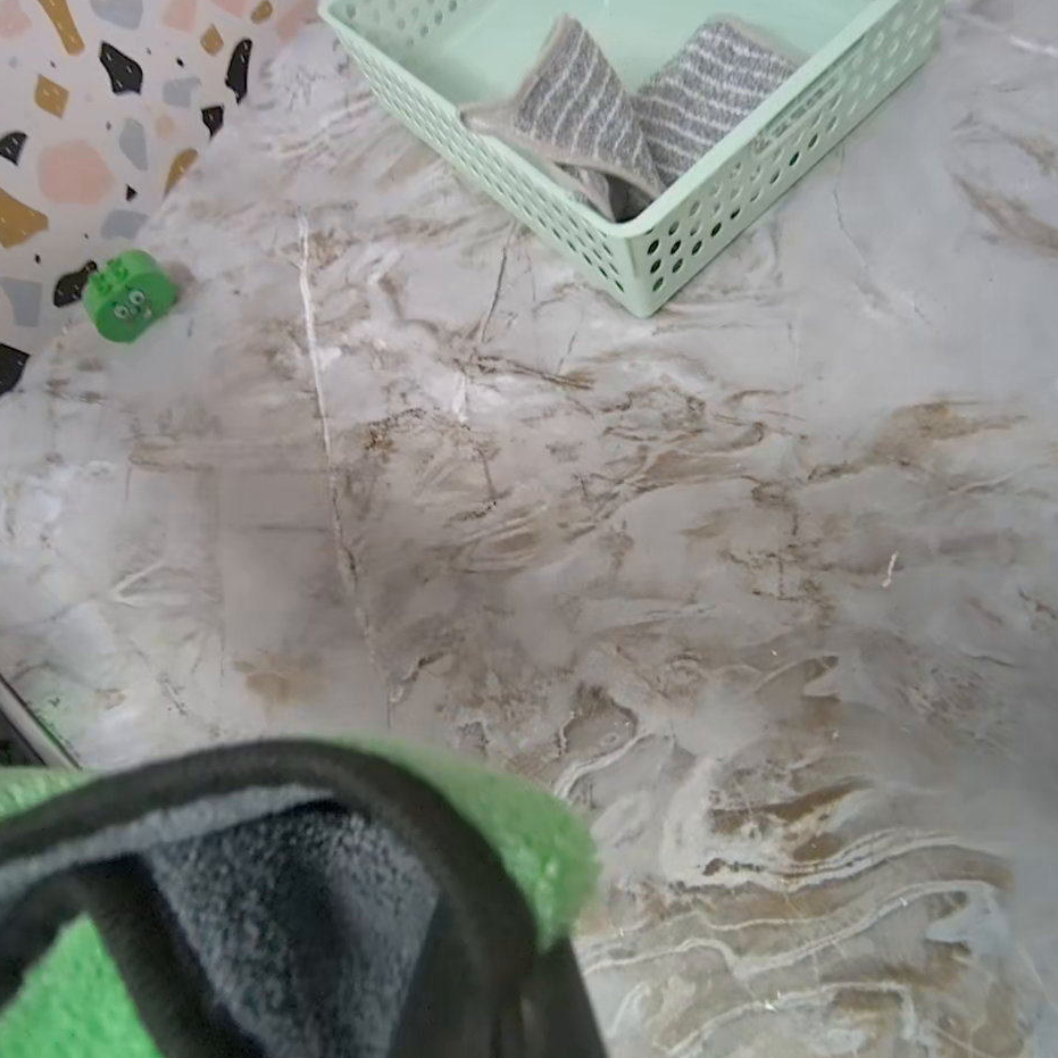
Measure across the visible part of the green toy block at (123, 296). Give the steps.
Physical span ~ 6.1 cm
Edges: (93, 323), (159, 267)
Span in pixels = sqrt((159 - 93)**2 + (323 - 267)**2) = 87 px
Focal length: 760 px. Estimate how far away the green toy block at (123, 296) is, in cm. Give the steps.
Distance = focal length * physical span / span in pixels = 760 * 6.1 / 87 = 53.3 cm
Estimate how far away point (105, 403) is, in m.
0.57
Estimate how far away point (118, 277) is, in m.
0.56
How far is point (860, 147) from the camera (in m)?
0.45
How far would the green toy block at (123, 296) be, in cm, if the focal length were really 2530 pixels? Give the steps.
Distance = focal length * physical span / span in pixels = 2530 * 6.1 / 87 = 177.4 cm
